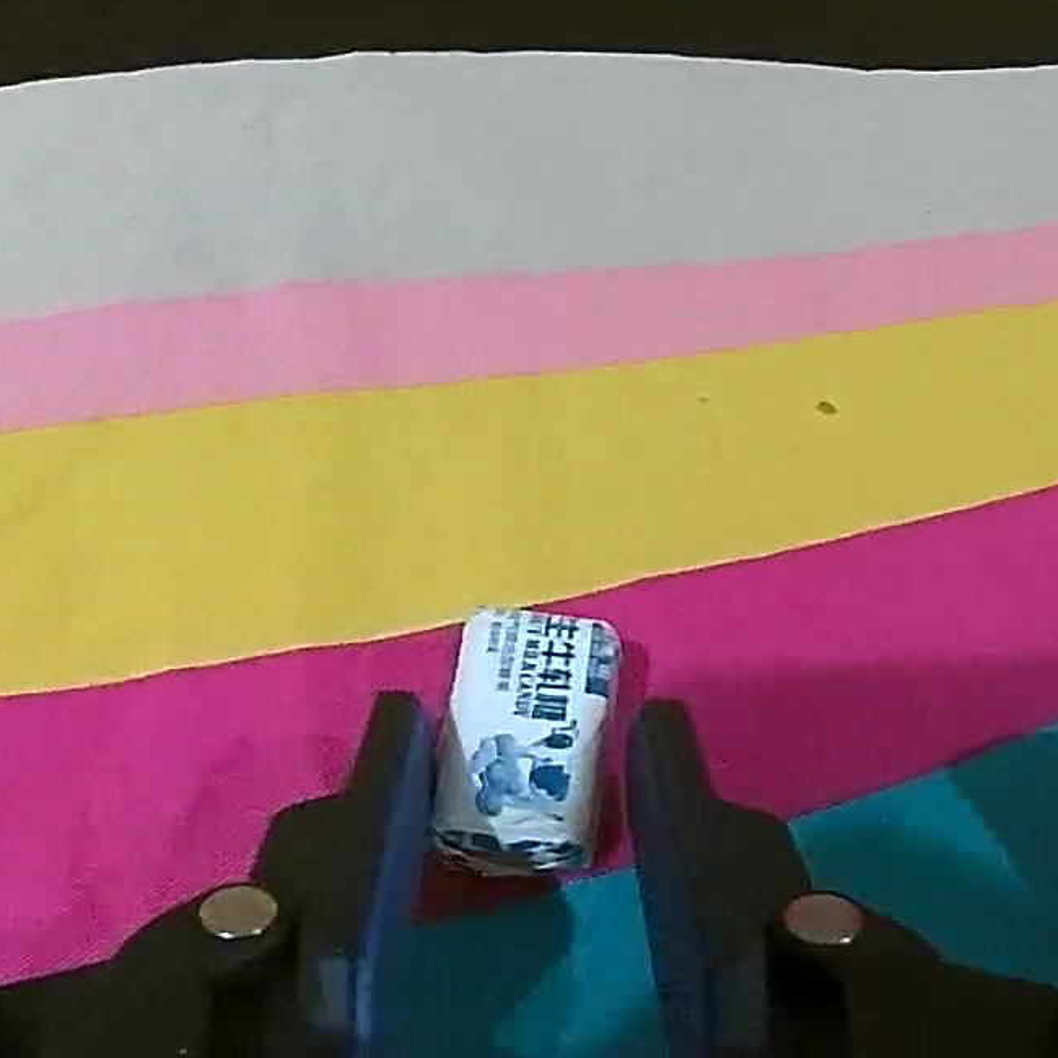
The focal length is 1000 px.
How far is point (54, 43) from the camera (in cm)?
18.1
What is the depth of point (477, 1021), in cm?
10.8
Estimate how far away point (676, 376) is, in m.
0.175
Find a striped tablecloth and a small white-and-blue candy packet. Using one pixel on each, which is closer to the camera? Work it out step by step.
Striped tablecloth: at (541, 189), depth: about 19.2 cm
Small white-and-blue candy packet: at (526, 744), depth: about 12.0 cm
Compare the depths: 12.0 < 19.2
Closer: small white-and-blue candy packet
